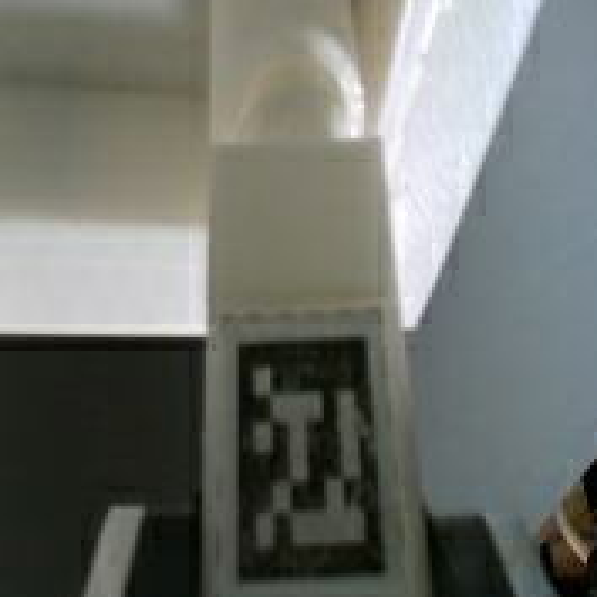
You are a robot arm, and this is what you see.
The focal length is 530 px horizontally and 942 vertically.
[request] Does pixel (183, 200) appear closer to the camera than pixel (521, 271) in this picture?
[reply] yep
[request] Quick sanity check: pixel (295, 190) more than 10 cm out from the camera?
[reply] nope
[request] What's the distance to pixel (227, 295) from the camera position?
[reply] 7.7 cm
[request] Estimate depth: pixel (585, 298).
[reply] 21.3 cm
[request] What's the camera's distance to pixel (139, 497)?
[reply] 25.8 cm
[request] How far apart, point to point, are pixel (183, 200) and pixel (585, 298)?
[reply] 16.4 cm
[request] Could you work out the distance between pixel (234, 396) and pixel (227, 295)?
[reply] 0.9 cm
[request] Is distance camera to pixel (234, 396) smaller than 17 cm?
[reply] yep
